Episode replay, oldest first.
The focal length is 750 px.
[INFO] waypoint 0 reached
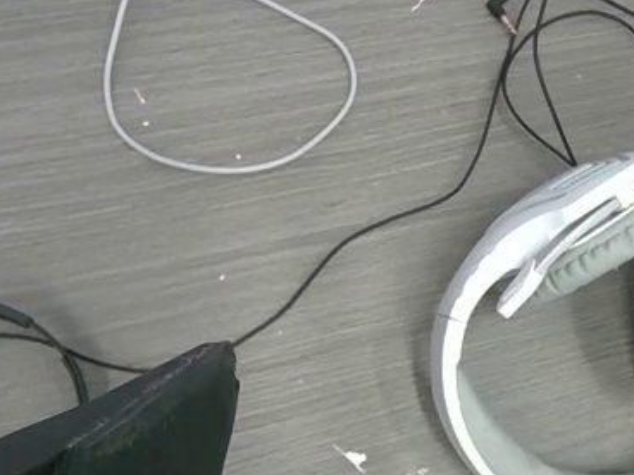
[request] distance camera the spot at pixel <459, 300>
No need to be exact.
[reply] Somewhere near 38 cm.
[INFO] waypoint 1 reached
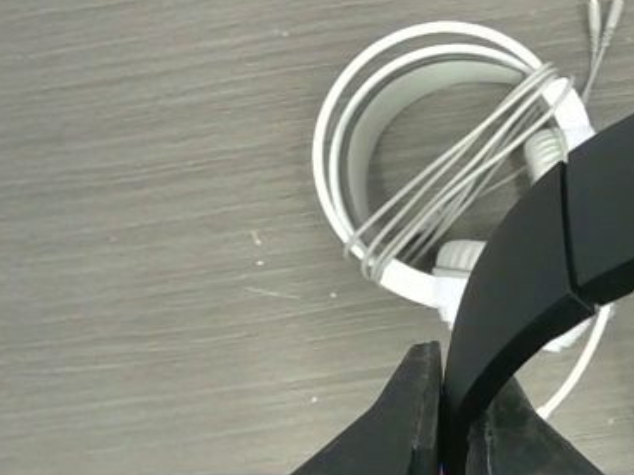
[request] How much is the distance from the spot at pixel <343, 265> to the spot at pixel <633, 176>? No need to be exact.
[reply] Looks like 44 cm.
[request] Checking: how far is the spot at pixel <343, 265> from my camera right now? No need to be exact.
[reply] Estimated at 52 cm.
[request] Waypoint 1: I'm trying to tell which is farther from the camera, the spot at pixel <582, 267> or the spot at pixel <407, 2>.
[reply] That's the spot at pixel <407, 2>.
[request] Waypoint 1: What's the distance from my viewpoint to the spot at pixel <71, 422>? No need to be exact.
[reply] 55 cm, roughly.
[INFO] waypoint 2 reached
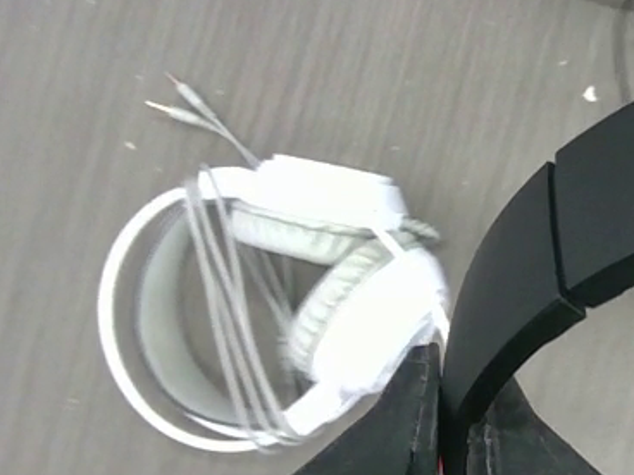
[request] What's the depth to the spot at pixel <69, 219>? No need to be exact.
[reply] Around 58 cm.
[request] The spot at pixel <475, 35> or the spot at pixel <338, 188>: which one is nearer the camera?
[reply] The spot at pixel <338, 188> sits closer.
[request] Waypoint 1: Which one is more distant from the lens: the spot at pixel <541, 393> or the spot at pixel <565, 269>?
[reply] Looks like the spot at pixel <541, 393>.
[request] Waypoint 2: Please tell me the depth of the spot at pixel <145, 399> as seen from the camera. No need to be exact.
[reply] 50 cm or so.
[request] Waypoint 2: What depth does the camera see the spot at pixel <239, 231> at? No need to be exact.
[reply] It's roughly 43 cm from the lens.
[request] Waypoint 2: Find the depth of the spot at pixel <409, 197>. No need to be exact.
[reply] The depth is 49 cm.
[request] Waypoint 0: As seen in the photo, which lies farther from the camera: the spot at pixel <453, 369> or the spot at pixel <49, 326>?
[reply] The spot at pixel <49, 326>, it's more distant.
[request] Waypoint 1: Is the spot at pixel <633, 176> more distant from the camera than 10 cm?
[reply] No.
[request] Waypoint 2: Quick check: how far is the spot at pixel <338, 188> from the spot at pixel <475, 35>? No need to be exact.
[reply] Best guess: 16 cm.
